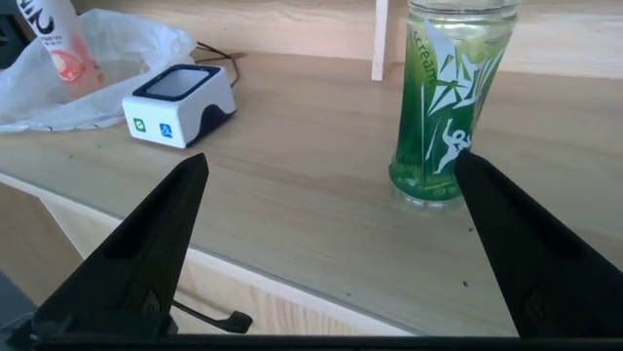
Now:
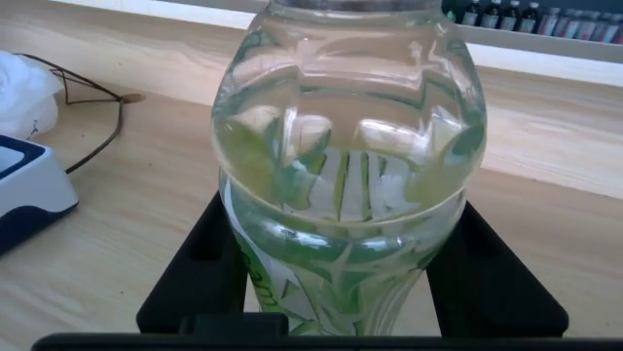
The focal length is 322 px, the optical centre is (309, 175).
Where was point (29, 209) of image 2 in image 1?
[215, 107]
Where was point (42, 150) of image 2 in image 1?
[218, 69]
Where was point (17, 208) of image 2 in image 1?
[209, 105]
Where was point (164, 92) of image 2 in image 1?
[262, 48]
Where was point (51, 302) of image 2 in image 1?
[246, 157]
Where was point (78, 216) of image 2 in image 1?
[238, 120]
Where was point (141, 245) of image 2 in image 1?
[289, 130]
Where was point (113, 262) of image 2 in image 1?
[275, 139]
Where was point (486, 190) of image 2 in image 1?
[555, 86]
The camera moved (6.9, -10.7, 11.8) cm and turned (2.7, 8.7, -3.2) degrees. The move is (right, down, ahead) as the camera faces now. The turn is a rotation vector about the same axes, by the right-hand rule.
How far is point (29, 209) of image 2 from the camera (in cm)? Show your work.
Same point in image 1: (215, 107)
Lens distortion: small
Corrected for the turn = (215, 107) rotated by (-2.7, -8.7, 3.2) degrees = (164, 113)
Shift in x = 164 - 29 = 135 px
Pixels from centre = 164 - 309 = -145 px
Depth = (focal length × move right - pixels from centre × move ahead) / shift = (322 × 6.9 - (-145) × 11.8) / 135 = (2221.8 - (-1711)) / 135 = 3932.8 / 135 = 29.1 cm
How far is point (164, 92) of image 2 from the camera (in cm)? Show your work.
Same point in image 1: (262, 48)
Lens distortion: small
Corrected for the turn = (262, 48) rotated by (-2.7, -8.7, 3.2) degrees = (219, 58)
Shift in x = 219 - 164 = 55 px
Pixels from centre = 219 - 309 = -90 px
Depth = (focal length × move right - pixels from centre × move ahead) / shift = (322 × 6.9 - (-90) × 11.8) / 55 = (2221.8 - (-1062)) / 55 = 3283.8 / 55 = 59.7 cm
